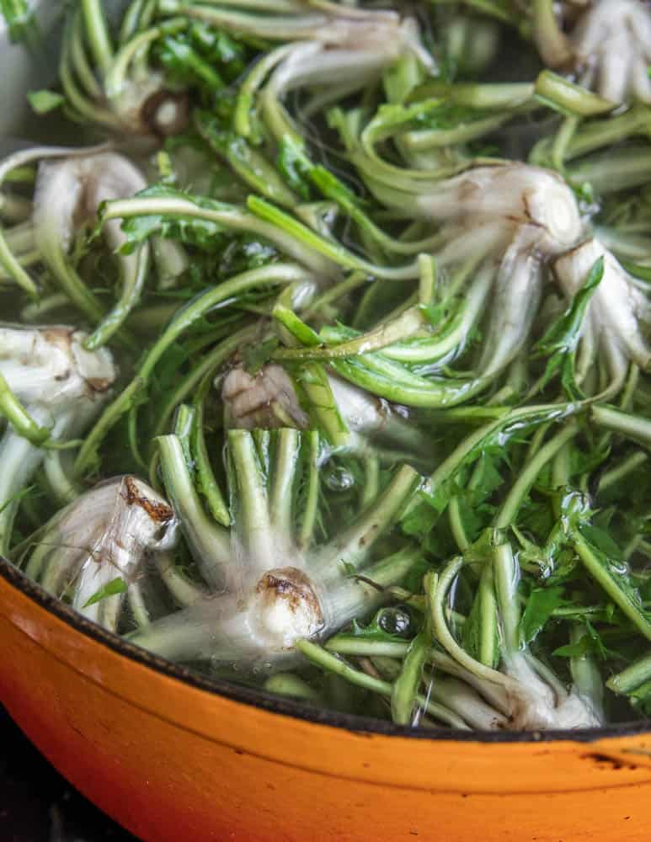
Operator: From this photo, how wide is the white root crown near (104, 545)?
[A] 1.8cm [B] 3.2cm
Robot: B
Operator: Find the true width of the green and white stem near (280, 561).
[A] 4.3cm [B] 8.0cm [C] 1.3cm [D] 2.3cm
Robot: B
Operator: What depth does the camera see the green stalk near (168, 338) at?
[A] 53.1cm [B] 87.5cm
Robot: A
